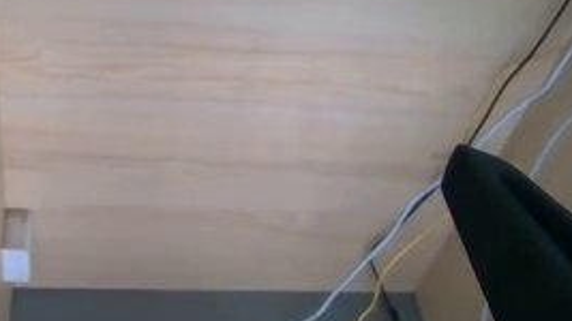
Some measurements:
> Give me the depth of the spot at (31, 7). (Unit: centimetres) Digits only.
80.2
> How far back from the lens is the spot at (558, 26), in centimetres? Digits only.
97.5
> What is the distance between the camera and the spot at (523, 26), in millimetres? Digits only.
984
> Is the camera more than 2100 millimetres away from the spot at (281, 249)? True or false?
false
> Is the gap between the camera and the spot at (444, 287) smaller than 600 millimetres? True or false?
false
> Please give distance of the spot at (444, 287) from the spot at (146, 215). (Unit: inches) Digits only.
19.8
